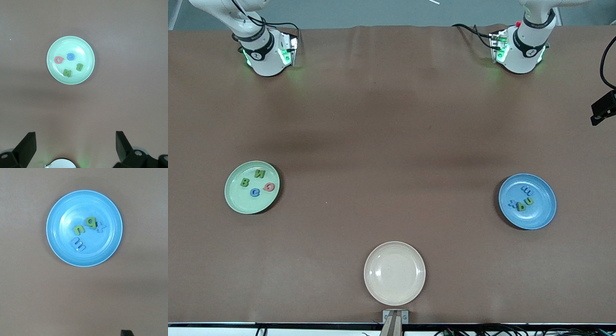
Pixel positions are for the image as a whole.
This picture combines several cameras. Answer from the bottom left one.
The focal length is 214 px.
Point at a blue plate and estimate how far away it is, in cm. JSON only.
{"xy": [64, 215], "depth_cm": 57.1}
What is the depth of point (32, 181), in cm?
56.5
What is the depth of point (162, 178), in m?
0.556
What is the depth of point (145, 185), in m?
0.560
